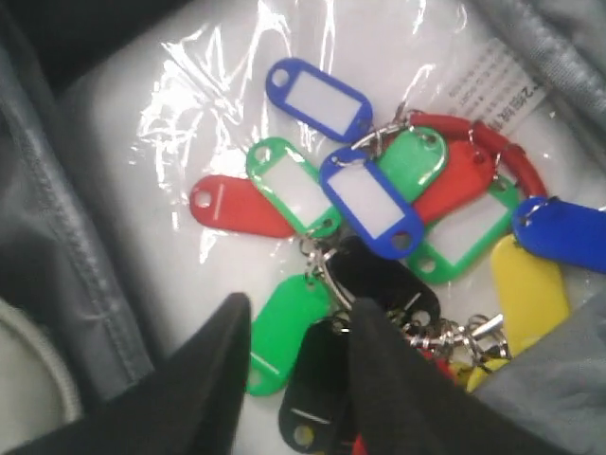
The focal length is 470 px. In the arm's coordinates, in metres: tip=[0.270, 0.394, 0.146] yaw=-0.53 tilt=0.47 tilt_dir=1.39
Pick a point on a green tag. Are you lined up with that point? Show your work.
Green tag: at (283, 332)
Going straight down, the gripper lands at: (321, 306)
Error right in the picture ≈ -0.013 m
Error up in the picture ≈ -0.010 m
Picture right, in the arm's axes = (cos(yaw), sin(yaw)) = (cos(-0.53), sin(-0.53)) = (0.863, -0.506)
Picture up, in the arm's axes = (-sin(yaw), cos(yaw)) = (0.506, 0.863)
Move = error right * picture right + error up * picture up = -0.013 * (0.863, -0.506) + (-0.010) * (0.506, 0.863) = (-0.016, -0.002) m
Target = tip + move = (0.270, 0.394) + (-0.016, -0.002) = (0.254, 0.392) m
Length of the move = sqrt((-0.016)^2 + (-0.002)^2) = 0.016 m
Lined up (within 0.02 m)? 0.016 < 0.02, so yes
